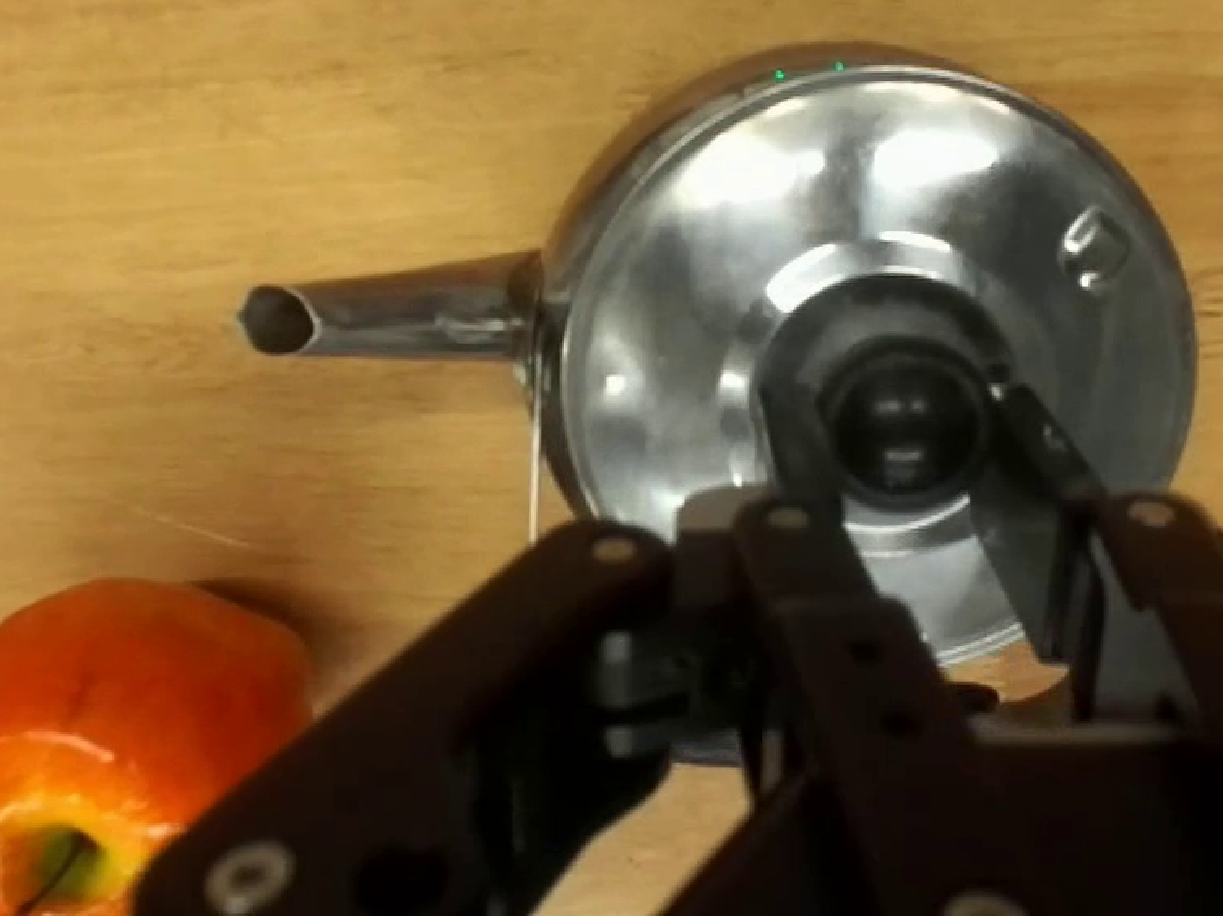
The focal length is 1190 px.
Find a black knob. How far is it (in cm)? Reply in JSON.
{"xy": [902, 401], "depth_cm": 16.0}
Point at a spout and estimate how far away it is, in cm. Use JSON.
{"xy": [440, 312], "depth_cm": 21.0}
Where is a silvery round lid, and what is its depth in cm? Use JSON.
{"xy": [845, 171], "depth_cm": 16.9}
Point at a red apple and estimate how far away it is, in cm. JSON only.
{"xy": [108, 710], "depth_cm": 21.2}
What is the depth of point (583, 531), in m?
0.120
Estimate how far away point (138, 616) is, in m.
0.233
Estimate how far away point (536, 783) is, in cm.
10.4
